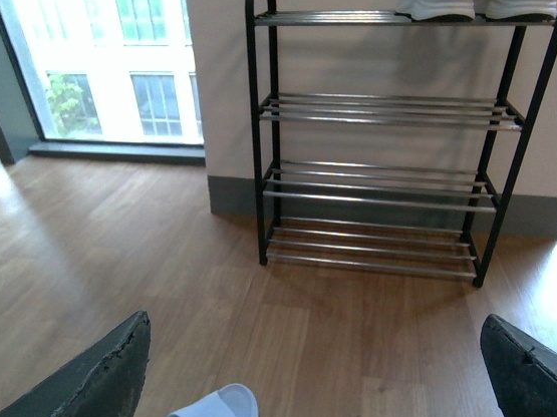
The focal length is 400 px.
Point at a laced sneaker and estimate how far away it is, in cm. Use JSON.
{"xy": [451, 5], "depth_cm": 57.9}
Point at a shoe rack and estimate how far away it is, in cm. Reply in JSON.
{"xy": [431, 251], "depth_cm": 100.4}
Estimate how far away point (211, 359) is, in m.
0.730
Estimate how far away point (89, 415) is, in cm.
7.2
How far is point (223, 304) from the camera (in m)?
0.847
